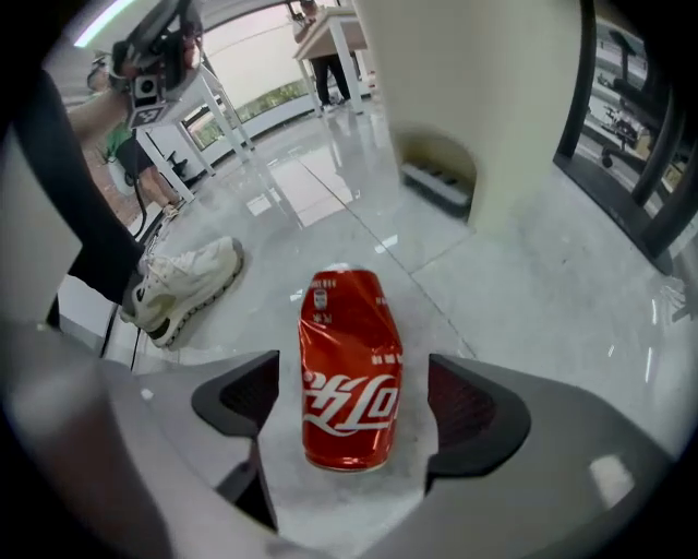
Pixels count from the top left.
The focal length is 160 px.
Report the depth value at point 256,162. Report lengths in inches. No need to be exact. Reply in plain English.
That's 28 inches.
